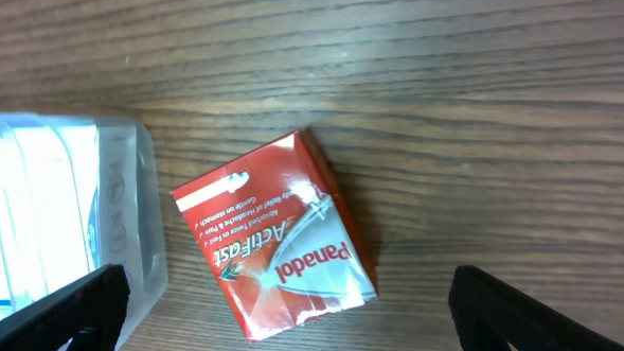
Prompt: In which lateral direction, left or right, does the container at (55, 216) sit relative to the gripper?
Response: left

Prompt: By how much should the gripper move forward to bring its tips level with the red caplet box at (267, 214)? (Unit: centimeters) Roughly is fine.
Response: 6

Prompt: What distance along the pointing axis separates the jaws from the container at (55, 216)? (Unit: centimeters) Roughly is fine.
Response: 6

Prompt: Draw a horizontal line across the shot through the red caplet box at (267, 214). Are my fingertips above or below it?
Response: below

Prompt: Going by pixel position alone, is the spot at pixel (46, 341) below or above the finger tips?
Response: below

